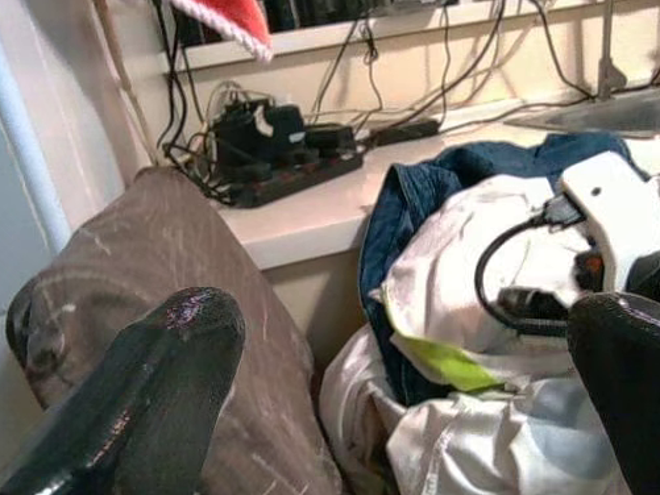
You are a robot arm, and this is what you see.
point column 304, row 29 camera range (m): 1.023
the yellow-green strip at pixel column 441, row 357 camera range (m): 0.370
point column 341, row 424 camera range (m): 0.451
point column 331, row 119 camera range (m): 1.078
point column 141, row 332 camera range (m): 0.077
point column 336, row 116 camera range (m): 1.079
